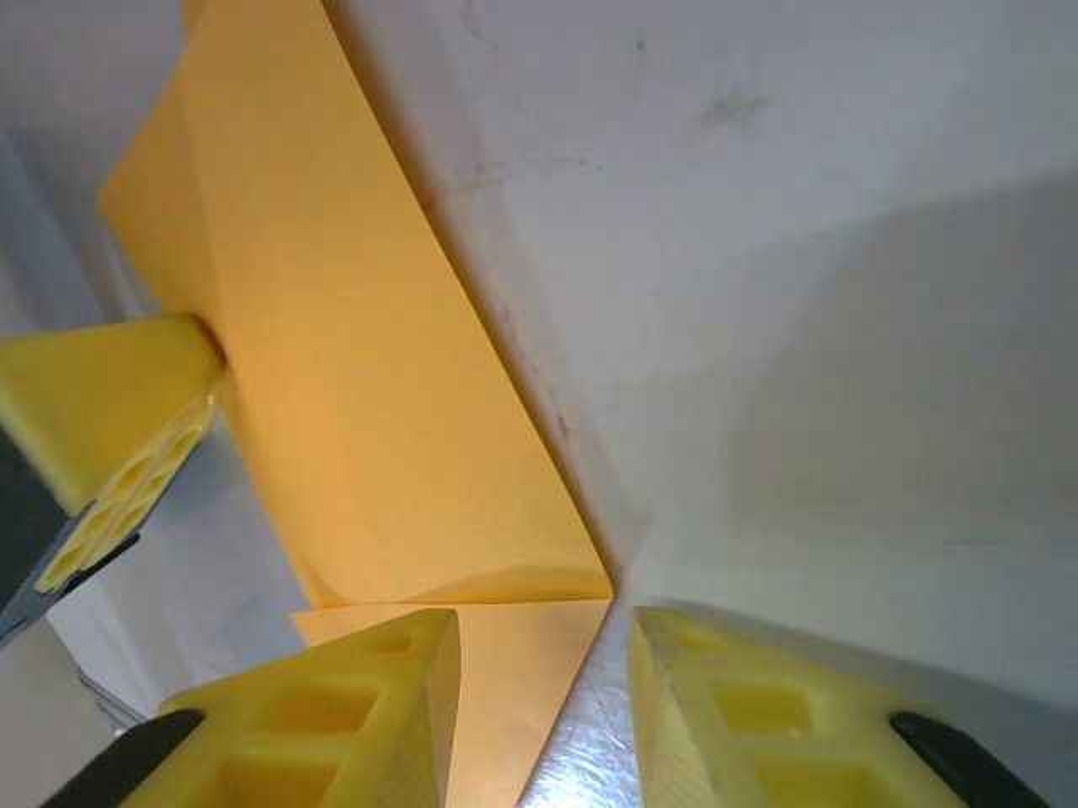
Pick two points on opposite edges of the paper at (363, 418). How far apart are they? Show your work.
Physical span ≈ 14.7 cm
Edges: (183, 58), (534, 760)
Span in the image = sqrt((534 - 183)^2 + (760 - 58)^2) = 785 px
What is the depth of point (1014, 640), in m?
0.07
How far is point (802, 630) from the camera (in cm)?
8.3
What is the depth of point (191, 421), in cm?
14.4
